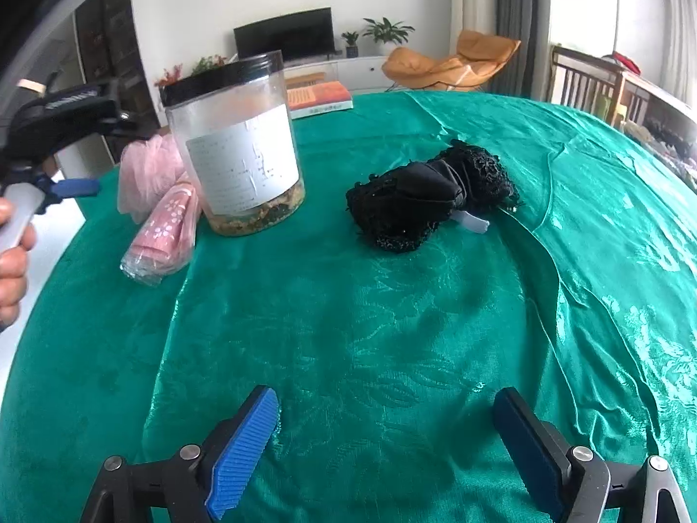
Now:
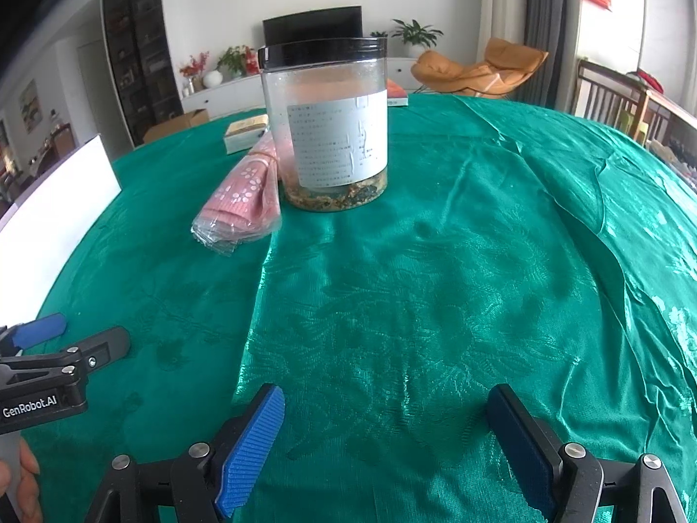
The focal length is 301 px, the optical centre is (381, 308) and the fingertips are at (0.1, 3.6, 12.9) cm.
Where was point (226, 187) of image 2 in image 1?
[151, 222]
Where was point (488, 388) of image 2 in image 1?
[361, 421]
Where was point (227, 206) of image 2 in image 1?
[150, 242]
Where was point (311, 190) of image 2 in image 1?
[225, 216]
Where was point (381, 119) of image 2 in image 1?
[284, 135]
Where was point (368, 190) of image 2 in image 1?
[278, 209]
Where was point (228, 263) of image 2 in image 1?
[154, 295]
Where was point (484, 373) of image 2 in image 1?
[359, 402]
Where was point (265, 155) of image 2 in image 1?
[189, 184]
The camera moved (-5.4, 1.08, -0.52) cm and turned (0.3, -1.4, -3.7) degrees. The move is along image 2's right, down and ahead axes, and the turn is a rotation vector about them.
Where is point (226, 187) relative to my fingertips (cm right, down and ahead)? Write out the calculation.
In image 1: (151, 222)
Lens distortion: too large to triangulate
Depth by eye ≈ 17.6 cm
Right of the camera ≈ -10.7 cm
Down from the camera ≈ -8.3 cm
From the fingertips = (right, down, depth) - fingertips = (-10.7, -8.3, 17.6) - (0.1, 3.6, 12.9) = (-10.8, -11.9, 4.7) cm
Between the fingers? no
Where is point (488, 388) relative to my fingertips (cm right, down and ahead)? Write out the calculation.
In image 1: (361, 421)
Lens distortion: small
With the camera's turn undone = (361, 421) rotated by (-0.3, 1.4, 3.7) degrees = (361, 421)
Disparity in x = 361 - 488 = -127 px
Pixels from centre = 361 - 381 = -20 px
Depth = (focal length * move right - pixels from centre * move ahead) / disparity = (301 * (-5.4) - (-20) * (-0.52)) / (-127) = (-1625.4 - 10.4) / (-127) = -1635.8 / (-127) = 12.9 cm
Right of the camera ≈ 4.9 cm
Down from the camera ≈ 3.7 cm
From the fingertips = (right, down, depth) - fingertips = (4.9, 3.7, 12.9) - (0.1, 3.6, 12.9) = (4.8, 0.1, 0.0) cm
Between the fingers? maybe
